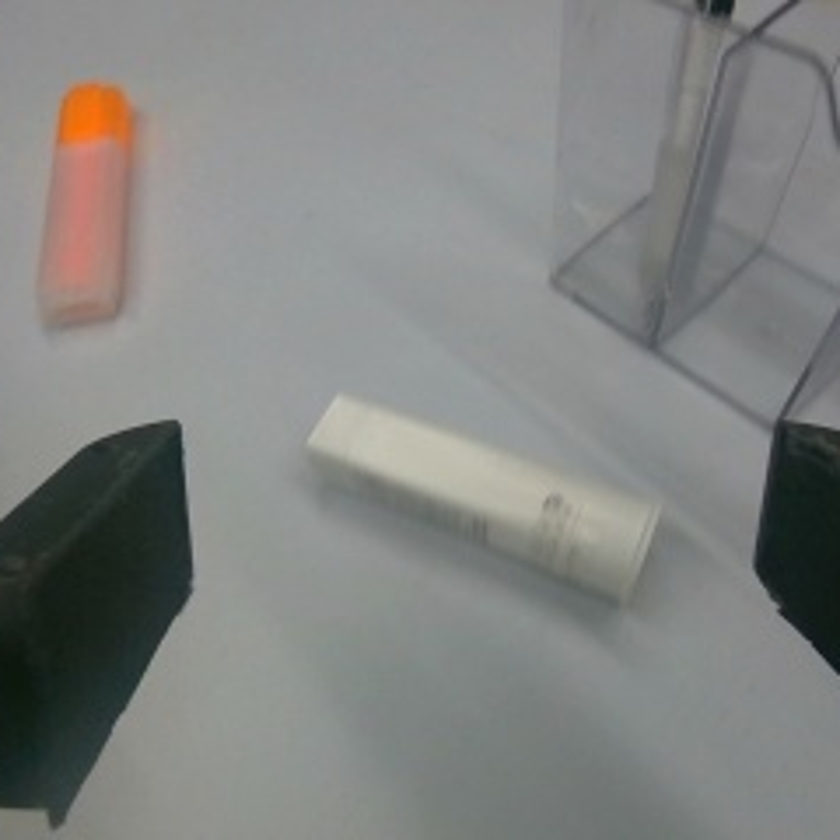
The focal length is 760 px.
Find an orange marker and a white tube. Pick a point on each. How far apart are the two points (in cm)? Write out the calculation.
Orange marker: at (82, 264), depth ~ 25.1 cm
White tube: at (572, 526), depth ~ 17.4 cm
Gap across the image ~ 16.4 cm
Depth gap = 25.1 - 17.4 = 7.7 cm
Straight-line distance = sqrt(gap across the image**2 + depth gap**2) = sqrt(16.4**2 + 7.7**2) = 18.1 cm
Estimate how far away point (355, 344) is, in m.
0.239
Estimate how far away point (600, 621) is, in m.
0.185
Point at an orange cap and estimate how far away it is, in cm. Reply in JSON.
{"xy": [92, 113], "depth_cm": 29.4}
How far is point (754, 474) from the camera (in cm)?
20.2
